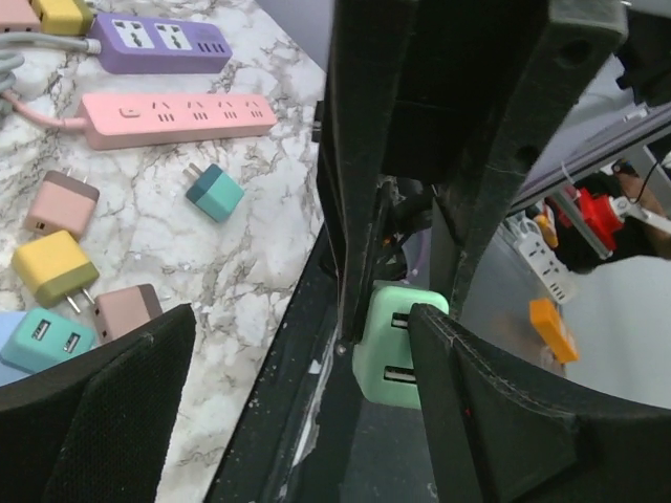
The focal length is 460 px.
Were the teal plug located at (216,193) moved across to the gripper's other side, would it appear left of the gripper in the image?
A. yes
B. no
Answer: B.
To bring the teal plug to the middle of the view, should the viewport pan right or left?
A. right
B. left
Answer: B.
